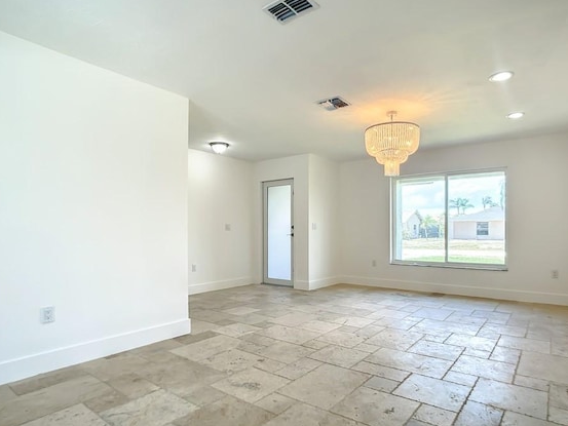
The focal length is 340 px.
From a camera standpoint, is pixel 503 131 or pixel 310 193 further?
pixel 310 193

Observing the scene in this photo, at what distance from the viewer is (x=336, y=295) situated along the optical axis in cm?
557

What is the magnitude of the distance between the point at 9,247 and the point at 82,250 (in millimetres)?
469

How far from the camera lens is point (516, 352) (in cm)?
294

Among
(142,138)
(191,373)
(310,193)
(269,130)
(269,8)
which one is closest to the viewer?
(269,8)

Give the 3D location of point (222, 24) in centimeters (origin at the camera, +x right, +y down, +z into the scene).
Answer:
(-40, -123, 228)

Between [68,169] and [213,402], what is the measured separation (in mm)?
2070

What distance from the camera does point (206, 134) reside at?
4.88 m

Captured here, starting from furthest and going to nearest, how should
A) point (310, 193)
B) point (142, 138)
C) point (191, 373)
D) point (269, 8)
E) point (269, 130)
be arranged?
point (310, 193) → point (269, 130) → point (142, 138) → point (191, 373) → point (269, 8)

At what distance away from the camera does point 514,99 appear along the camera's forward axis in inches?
139

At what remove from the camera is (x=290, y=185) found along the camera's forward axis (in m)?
6.41

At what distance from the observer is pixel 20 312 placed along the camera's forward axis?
2.43 meters

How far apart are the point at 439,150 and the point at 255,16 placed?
4547 millimetres

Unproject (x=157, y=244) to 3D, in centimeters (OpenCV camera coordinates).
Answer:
(-121, 31, 328)

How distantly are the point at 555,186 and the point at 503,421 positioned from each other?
4285 mm

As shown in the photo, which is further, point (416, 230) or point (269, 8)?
point (416, 230)

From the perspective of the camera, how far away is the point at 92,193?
2850 mm

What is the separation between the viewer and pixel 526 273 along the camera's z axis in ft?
16.5

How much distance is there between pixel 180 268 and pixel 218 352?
3.18 feet

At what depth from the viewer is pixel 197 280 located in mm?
5793

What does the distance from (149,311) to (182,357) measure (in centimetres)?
63

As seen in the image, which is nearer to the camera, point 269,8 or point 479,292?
point 269,8

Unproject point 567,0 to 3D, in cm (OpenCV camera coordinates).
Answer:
(167, -125, 204)
